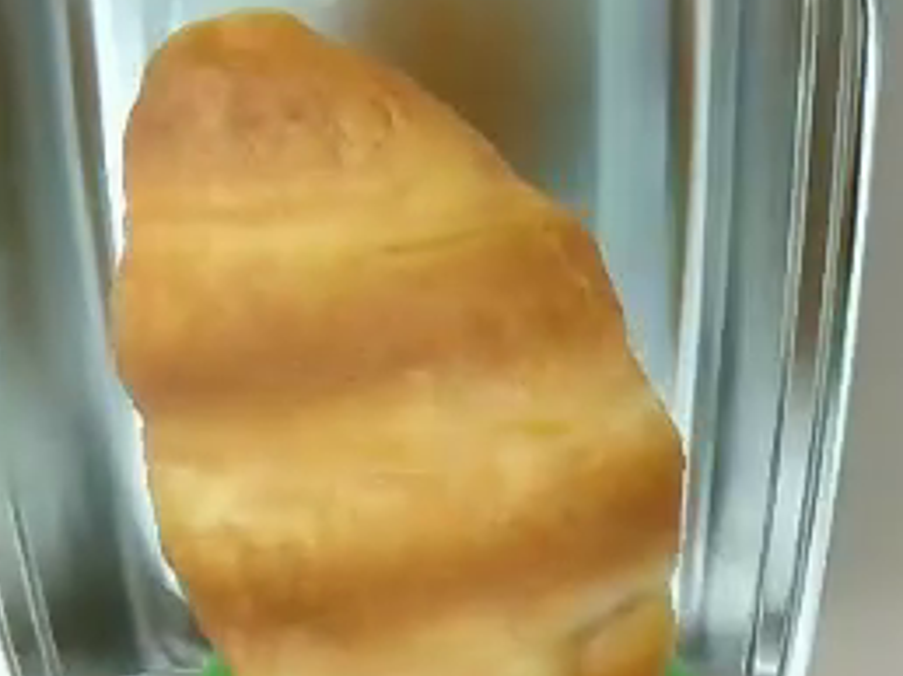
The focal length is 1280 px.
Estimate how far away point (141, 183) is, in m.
0.107
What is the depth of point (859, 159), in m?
0.154
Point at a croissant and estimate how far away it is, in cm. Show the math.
Pixel: (411, 443)
Opposite edges: (162, 544), (656, 398)
Span in the image = √((656 − 162)² + (544 − 398)²) = 515 px
Physical span ≈ 4.4 cm
Depth = focal length × physical span ÷ span in the image = 1280 × 4.4 ÷ 515 = 10.9 cm
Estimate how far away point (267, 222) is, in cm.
10.1
